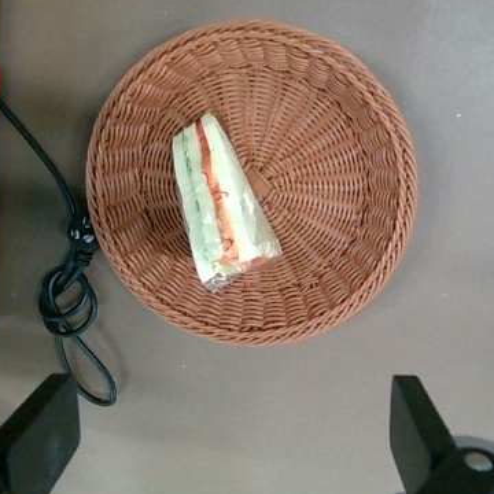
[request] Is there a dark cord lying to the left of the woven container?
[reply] Yes, there is.
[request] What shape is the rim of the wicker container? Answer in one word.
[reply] Round
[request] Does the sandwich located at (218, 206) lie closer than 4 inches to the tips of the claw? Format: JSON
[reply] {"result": false}
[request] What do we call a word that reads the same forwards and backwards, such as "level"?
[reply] A word like that is called a palindrome.
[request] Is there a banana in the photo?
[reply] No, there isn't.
